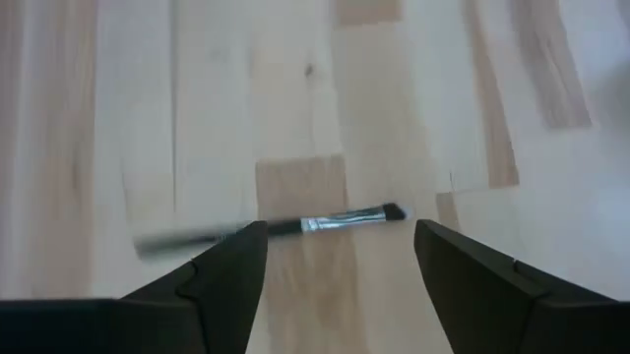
In the end effector's own frame, reaching the thin dark-handled brush takes a move of 9.0 cm to the left, 2.7 cm down and 3.7 cm forward.
